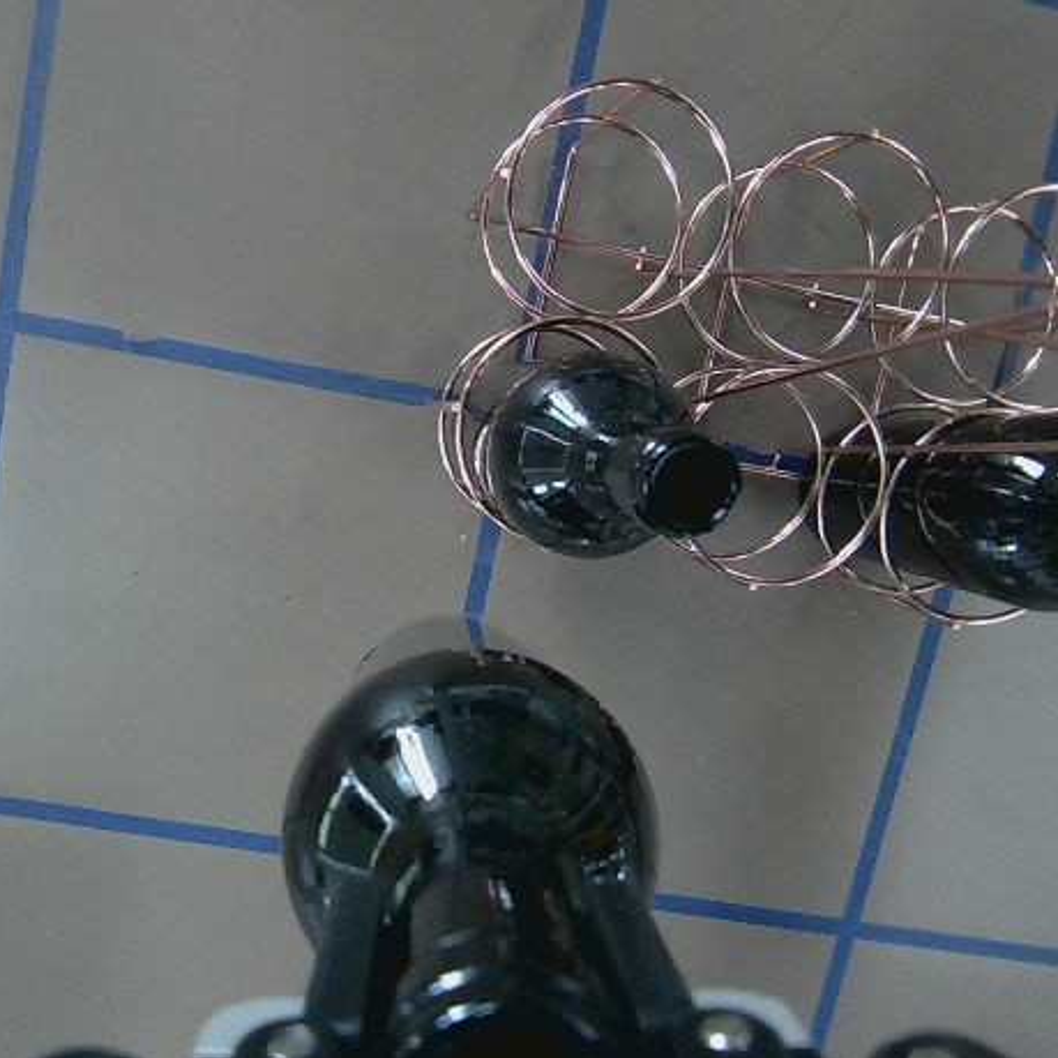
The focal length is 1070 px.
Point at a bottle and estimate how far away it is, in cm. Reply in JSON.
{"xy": [605, 466], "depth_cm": 31.2}
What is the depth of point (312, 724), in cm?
54.1
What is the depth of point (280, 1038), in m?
0.113
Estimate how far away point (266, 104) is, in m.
0.489
